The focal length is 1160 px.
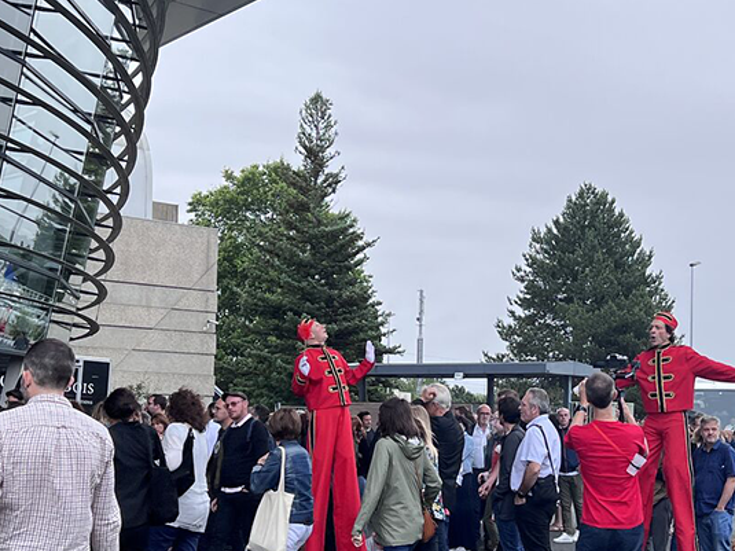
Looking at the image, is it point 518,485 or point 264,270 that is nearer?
point 518,485

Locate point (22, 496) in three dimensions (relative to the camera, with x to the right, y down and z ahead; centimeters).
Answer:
(-143, 93, 497)

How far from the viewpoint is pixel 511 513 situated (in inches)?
418

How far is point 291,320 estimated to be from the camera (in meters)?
51.4

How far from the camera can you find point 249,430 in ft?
36.9

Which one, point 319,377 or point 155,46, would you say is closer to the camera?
point 319,377

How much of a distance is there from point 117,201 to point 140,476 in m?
12.7

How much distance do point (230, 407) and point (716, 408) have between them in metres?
27.3

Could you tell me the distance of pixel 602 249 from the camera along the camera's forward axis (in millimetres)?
71879

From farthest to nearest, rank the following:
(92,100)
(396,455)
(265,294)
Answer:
1. (265,294)
2. (92,100)
3. (396,455)

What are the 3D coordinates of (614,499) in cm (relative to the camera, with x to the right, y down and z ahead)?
(160, 145, 732)

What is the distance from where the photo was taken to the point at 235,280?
58.7 m

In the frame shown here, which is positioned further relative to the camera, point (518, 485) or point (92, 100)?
point (92, 100)

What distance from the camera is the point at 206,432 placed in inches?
438

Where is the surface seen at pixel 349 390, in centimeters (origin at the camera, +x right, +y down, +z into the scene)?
(-14, 97, 966)

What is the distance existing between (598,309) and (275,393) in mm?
26762

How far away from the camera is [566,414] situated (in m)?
16.0

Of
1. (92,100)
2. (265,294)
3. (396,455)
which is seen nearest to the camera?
(396,455)

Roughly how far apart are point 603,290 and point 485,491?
5859cm

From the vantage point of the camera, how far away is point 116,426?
8.57m

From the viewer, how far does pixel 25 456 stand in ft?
16.5

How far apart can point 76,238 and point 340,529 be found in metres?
10.4

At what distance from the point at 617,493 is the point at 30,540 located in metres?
3.86
